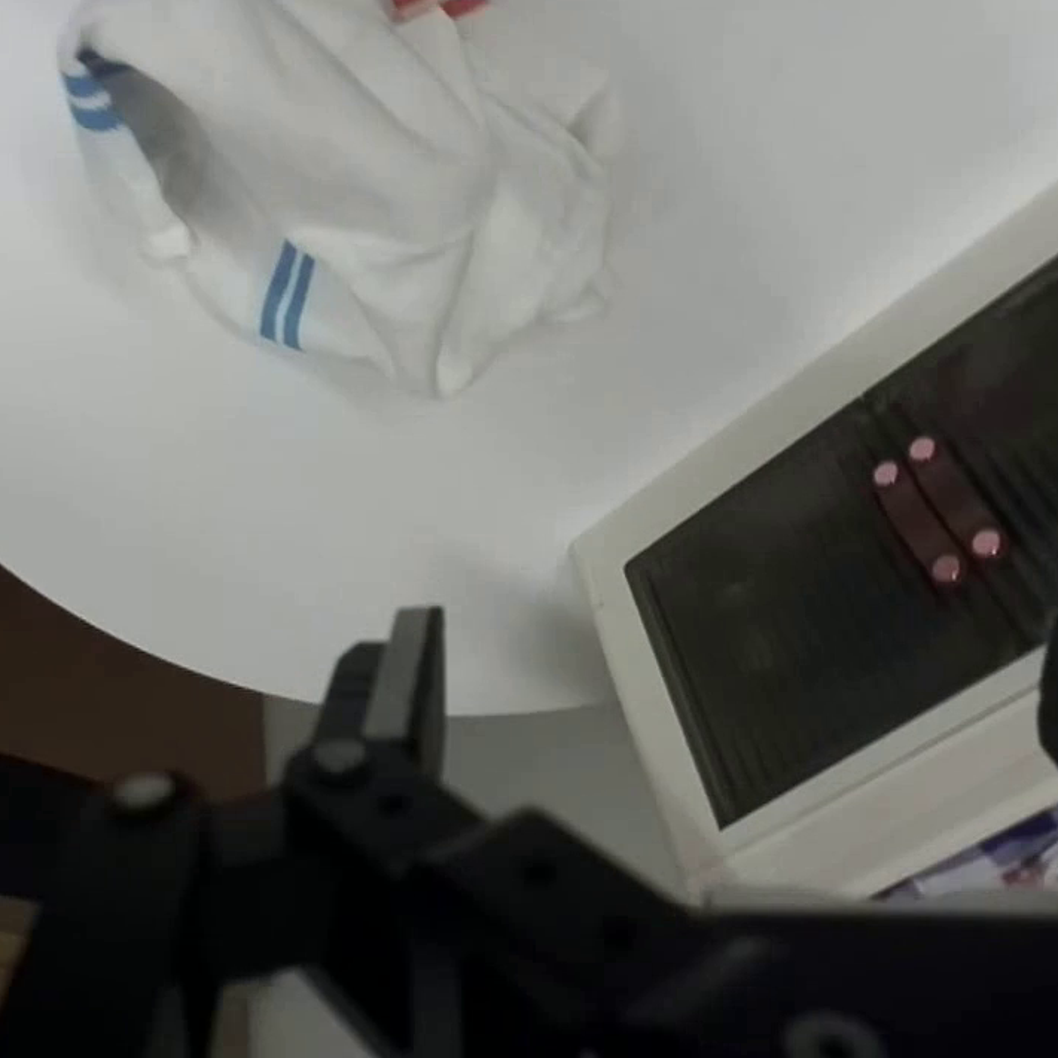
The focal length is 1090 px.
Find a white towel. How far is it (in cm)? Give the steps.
Pixel: (344, 145)
Endpoints: (98, 191), (606, 191)
Size in the image = 606 - 98 = 508 px
Physical size ≈ 22.4 cm
Distance = focal length · physical size / size in the image = 1090 · 22.4 / 508 = 48.1 cm
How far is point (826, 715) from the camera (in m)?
0.612
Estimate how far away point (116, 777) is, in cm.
127.1
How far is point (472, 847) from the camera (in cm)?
9.4
